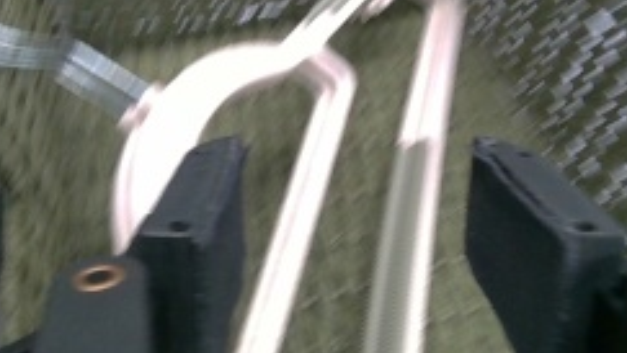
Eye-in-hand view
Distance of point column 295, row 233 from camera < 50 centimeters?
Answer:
Yep.
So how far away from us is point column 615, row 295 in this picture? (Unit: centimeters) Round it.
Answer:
I'd estimate 8 centimeters.
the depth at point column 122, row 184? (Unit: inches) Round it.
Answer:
Roughly 7 inches.
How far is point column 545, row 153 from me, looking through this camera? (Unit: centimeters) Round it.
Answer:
About 31 centimeters.
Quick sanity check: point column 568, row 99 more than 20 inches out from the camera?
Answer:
Nope.
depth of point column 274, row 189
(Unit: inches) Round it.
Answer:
It's roughly 11 inches from the lens.
